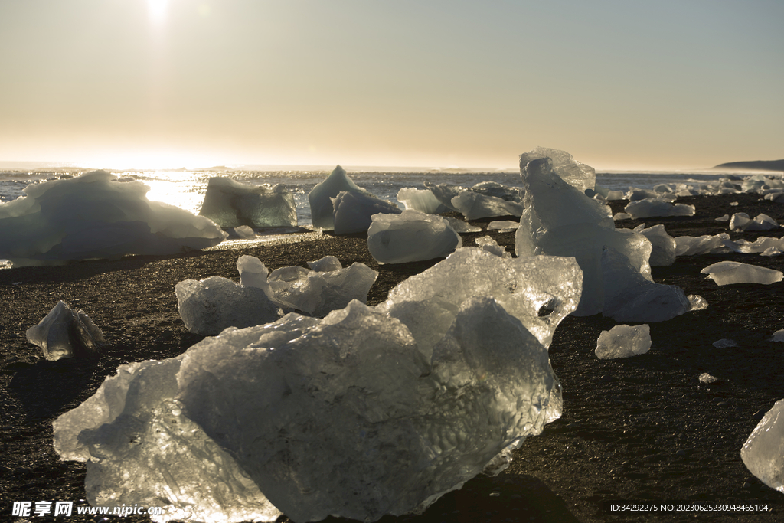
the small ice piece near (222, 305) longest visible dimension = 0.37 m
